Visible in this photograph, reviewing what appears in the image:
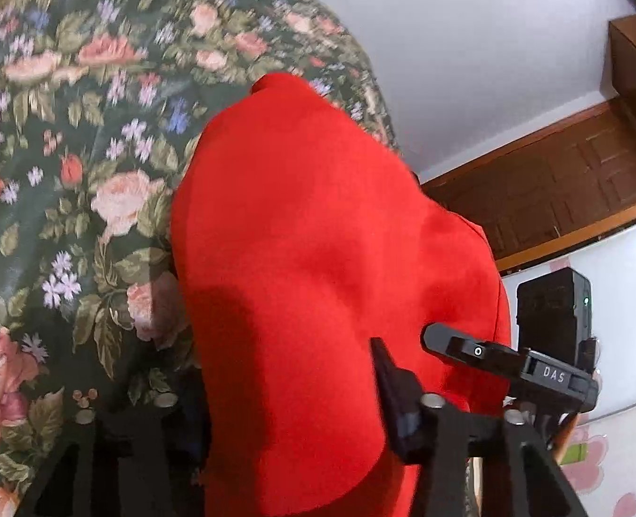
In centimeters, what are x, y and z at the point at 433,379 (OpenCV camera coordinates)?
(6.3, 6.4, 13.8)

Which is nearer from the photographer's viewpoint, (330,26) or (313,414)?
(313,414)

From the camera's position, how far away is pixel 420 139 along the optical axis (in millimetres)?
1800

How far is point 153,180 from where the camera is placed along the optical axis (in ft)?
0.445

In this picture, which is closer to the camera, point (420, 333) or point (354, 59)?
point (420, 333)

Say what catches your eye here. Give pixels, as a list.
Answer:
- dark floral bedspread (40, 193)
- wooden door (558, 193)
- folded red garment (299, 260)

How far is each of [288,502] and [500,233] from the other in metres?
2.007

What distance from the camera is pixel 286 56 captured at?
0.284m

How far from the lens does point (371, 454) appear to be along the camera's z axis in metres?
0.072

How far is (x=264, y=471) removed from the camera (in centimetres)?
6.6

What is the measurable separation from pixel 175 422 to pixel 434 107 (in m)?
1.904

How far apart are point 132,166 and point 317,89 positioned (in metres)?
0.230

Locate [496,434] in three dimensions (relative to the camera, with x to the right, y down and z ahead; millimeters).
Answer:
(56, 53, 64)

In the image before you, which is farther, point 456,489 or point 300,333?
point 300,333

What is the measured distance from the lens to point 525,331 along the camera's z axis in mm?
215

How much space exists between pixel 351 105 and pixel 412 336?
30.1 centimetres

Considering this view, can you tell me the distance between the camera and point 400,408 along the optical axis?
7.6 centimetres

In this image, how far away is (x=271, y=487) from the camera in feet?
0.210
